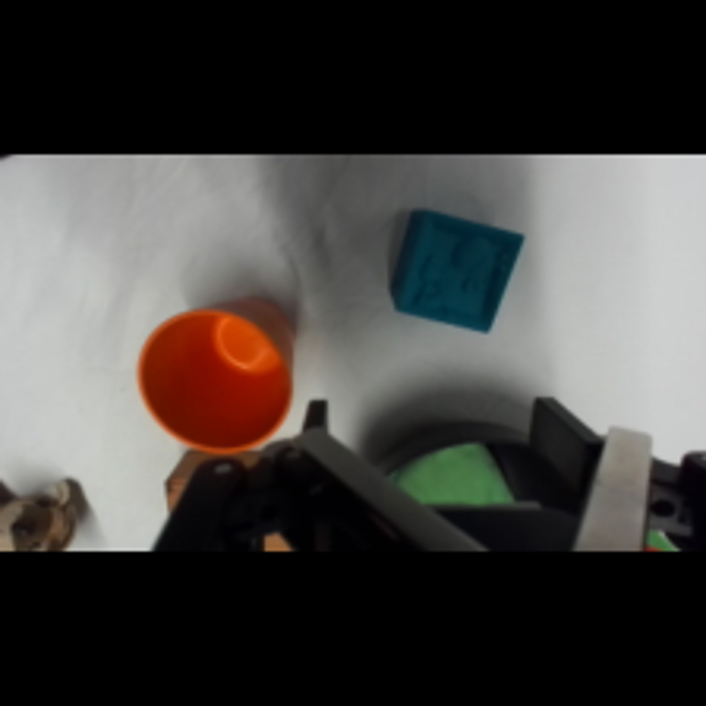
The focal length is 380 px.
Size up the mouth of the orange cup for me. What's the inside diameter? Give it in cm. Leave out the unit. 7.3
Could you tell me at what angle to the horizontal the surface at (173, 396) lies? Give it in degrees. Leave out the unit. 84
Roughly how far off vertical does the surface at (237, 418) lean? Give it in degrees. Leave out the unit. 8
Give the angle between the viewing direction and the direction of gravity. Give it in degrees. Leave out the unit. 18
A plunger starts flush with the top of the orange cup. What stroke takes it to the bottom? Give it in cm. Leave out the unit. 7.7
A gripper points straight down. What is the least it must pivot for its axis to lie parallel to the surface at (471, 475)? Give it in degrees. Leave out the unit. 50
